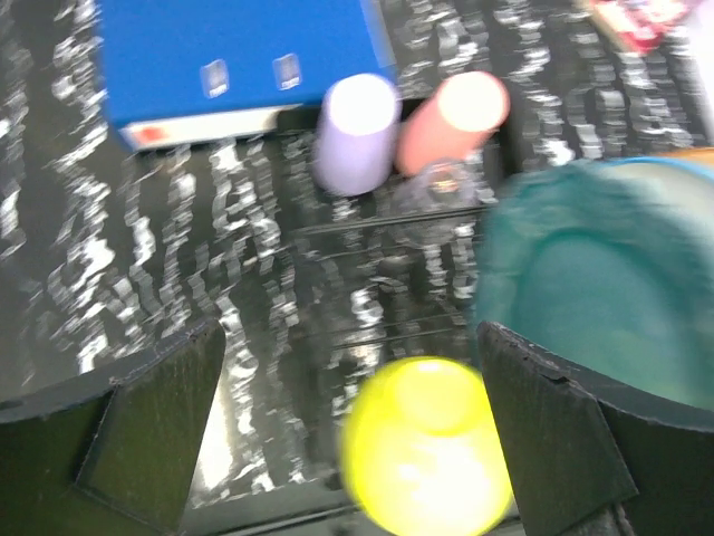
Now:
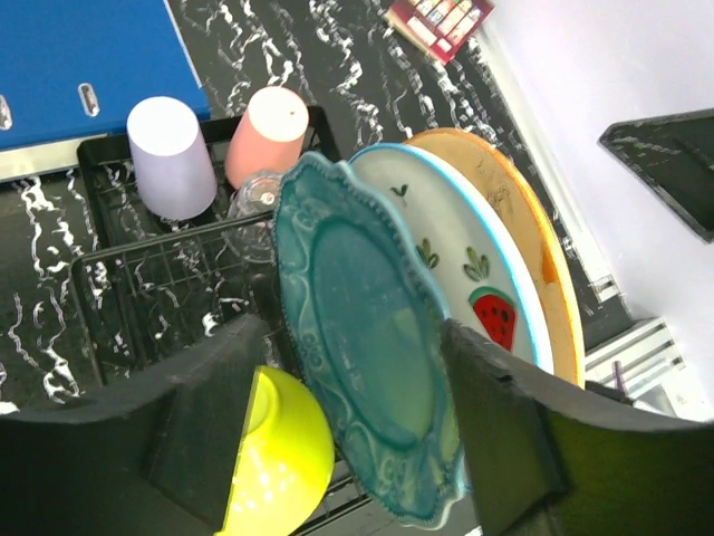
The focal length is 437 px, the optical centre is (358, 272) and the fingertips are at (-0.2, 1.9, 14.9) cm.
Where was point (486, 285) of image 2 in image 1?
out of view
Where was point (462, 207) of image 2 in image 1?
out of view
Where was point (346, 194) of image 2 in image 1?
[632, 213]
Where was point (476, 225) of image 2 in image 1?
out of view
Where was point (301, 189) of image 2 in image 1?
[550, 195]
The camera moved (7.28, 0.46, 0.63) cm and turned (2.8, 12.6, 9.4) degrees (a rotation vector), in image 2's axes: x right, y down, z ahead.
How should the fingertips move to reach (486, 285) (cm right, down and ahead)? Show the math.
In image 1: out of view, so can't triangulate
Depth ≈ 20.0 cm
Right of the camera = (x - centre x) · depth / focal length = (486 - 358) · 20.0 / 437 = 5.9 cm
Down from the camera = (y - centre y) · depth / focal length = (285 - 272) · 20.0 / 437 = 0.6 cm
Offset = (right, down, depth) - fingertips = (5.9, 0.6, 20.0) - (-0.2, 1.9, 14.9) = (6.1, -1.3, 5.1) cm
Between the fingers? no
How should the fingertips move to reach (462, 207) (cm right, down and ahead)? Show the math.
In image 1: out of view, so can't triangulate
Depth ≈ 18.8 cm
Right of the camera = (x - centre x) · depth / focal length = (462 - 358) · 18.8 / 437 = 4.5 cm
Down from the camera = (y - centre y) · depth / focal length = (207 - 272) · 18.8 / 437 = -2.8 cm
Offset = (right, down, depth) - fingertips = (4.5, -2.8, 18.8) - (-0.2, 1.9, 14.9) = (4.7, -4.7, 3.9) cm
Between the fingers? no
